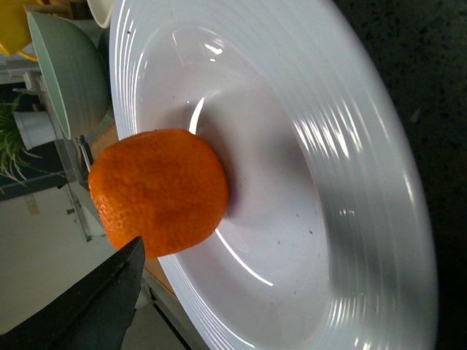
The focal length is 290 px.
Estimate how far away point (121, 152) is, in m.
0.141
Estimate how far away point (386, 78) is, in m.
0.081
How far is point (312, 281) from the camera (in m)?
0.126
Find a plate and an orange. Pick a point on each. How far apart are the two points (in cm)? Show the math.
Plate: pixel (317, 260), depth ≈ 12.4 cm
Orange: pixel (159, 187), depth ≈ 13.5 cm
Gap in the image plane ≈ 7.6 cm
Depth gap = 13.5 - 12.4 = 1.1 cm
Distance = √(gap in the image plane² + depth gap²) = √(7.6² + 1.1²) = 7.7 cm
